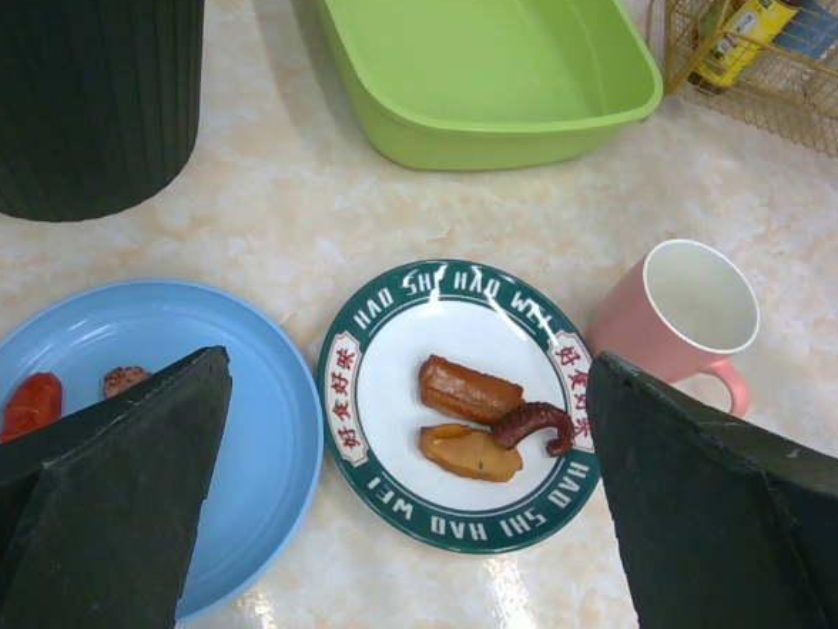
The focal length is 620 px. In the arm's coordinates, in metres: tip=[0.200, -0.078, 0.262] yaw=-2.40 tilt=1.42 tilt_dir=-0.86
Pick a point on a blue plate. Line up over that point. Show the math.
Blue plate: at (128, 323)
Going straight down, the gripper lands at: (308, 540)
Gap right in the image ≈ -0.124 m
Gap up in the image ≈ 0.119 m
Image right, in the arm's axes = (cos(yaw), sin(yaw)) = (cos(-2.40), sin(-2.40)) = (-0.737, -0.675)
Image up, in the arm's axes = (-sin(yaw), cos(yaw)) = (0.675, -0.737)
Move = gap right × image right + gap up × image up = -0.124 × (-0.737, -0.675) + 0.119 × (0.675, -0.737) = (0.172, -0.004) m
Goal = tip + move = (0.200, -0.078) + (0.172, -0.004) = (0.372, -0.082) m
Distance to move = √(0.172² + (-0.004)²) = 0.172 m
Lined up before the move (within 0.02 m)? 0.172 ≥ 0.02, so no
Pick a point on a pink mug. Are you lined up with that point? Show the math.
Pink mug: at (679, 294)
Going straight down, the gripper lands at: (308, 540)
Gap right in the image ≈ 0.239 m
Gap up in the image ≈ 0.161 m
Image right, in the arm's axes = (cos(yaw), sin(yaw)) = (cos(-2.40), sin(-2.40)) = (-0.737, -0.675)
Image up, in the arm's axes = (-sin(yaw), cos(yaw)) = (0.675, -0.737)
Move = gap right × image right + gap up × image up = 0.239 × (-0.737, -0.675) + 0.161 × (0.675, -0.737) = (-0.067, -0.280) m
Goal = tip + move = (0.200, -0.078) + (-0.067, -0.280) = (0.133, -0.358) m
Distance to move = √((-0.067)² + (-0.280)²) = 0.288 m
Lined up (within 0.02 m)? 0.288 ≥ 0.02, so no
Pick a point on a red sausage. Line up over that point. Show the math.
Red sausage: at (33, 407)
Going straight down, the gripper lands at: (308, 540)
Gap right in the image ≈ -0.157 m
Gap up in the image ≈ 0.056 m
Image right, in the arm's axes = (cos(yaw), sin(yaw)) = (cos(-2.40), sin(-2.40)) = (-0.737, -0.675)
Image up, in the arm's axes = (-sin(yaw), cos(yaw)) = (0.675, -0.737)
Move = gap right × image right + gap up × image up = -0.157 × (-0.737, -0.675) + 0.056 × (0.675, -0.737) = (0.154, 0.065) m
Goal = tip + move = (0.200, -0.078) + (0.154, 0.065) = (0.354, -0.013) m
Distance to move = √(0.154² + 0.065²) = 0.167 m
Lined up before the move (within 0.02 m)? 0.167 ≥ 0.02, so no
